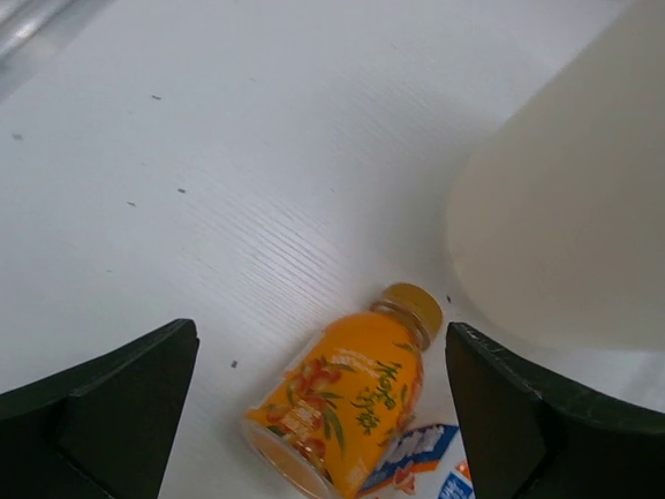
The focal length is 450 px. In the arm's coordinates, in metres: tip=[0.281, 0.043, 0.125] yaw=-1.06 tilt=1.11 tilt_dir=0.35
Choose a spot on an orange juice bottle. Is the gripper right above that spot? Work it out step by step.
Orange juice bottle: at (345, 398)
Spot straight below the gripper: (266, 350)
Offset right in the picture ≈ 0.025 m
Offset up in the picture ≈ -0.024 m
Picture right, in the arm's axes = (cos(yaw), sin(yaw)) = (cos(-1.06), sin(-1.06)) = (0.489, -0.872)
Picture up, in the arm's axes = (-sin(yaw), cos(yaw)) = (0.872, 0.489)
Move = offset right · picture right + offset up · picture up = 0.025 · (0.489, -0.872) + (-0.024) · (0.872, 0.489) = (-0.009, -0.034) m
Goal = tip + move = (0.281, 0.043) + (-0.009, -0.034) = (0.272, 0.009) m
Distance to move = √((-0.009)² + (-0.034)²) = 0.035 m
Lined up (within 0.02 m)? 0.035 ≥ 0.02, so no
